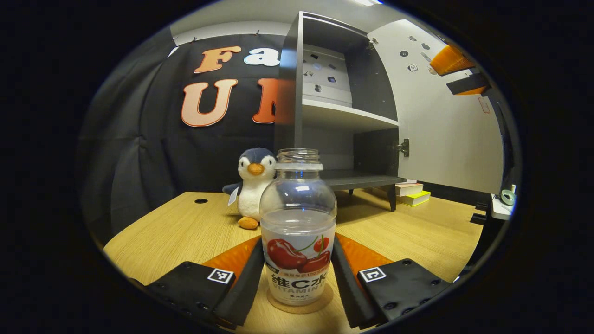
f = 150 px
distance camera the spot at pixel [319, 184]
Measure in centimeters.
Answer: 11.0 cm
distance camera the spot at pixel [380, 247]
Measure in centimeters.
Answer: 24.3 cm
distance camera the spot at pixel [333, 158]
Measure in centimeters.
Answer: 59.9 cm
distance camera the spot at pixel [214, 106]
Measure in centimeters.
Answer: 61.8 cm
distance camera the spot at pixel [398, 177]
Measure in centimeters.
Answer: 38.7 cm
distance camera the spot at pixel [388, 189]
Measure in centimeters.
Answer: 41.2 cm
